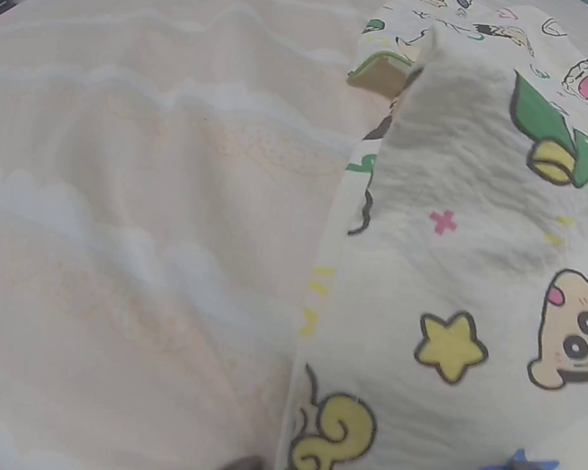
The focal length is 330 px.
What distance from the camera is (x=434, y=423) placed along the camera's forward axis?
0.229ft

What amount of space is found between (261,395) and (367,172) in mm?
76

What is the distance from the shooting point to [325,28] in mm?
200

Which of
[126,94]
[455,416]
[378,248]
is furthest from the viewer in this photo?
[126,94]

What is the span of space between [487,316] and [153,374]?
3.67 inches

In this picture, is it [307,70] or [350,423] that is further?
[307,70]

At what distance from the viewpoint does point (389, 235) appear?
0.093 m

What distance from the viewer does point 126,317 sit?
0.088m

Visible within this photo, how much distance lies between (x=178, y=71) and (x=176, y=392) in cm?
14.4

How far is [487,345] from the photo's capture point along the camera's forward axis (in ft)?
0.255

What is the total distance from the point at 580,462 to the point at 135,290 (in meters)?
0.142

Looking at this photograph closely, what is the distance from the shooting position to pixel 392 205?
0.316 ft

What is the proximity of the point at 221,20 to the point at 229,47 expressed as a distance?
42 millimetres

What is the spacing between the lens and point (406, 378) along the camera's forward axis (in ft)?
0.249

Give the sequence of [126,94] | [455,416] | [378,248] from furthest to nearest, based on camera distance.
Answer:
[126,94]
[378,248]
[455,416]

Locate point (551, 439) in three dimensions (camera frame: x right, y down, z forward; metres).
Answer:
(0.072, 0.058, 0.064)

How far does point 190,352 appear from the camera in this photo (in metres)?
0.083

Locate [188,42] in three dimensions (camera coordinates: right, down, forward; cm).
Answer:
(-6.2, -10.7, 17.8)

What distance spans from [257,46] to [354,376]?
17.0 centimetres

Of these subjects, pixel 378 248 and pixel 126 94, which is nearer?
pixel 378 248

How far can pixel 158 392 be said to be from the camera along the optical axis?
78 mm

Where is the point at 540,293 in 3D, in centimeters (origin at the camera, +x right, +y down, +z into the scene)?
(7.7, 1.6, 8.4)

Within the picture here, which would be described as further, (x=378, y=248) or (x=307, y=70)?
(x=307, y=70)
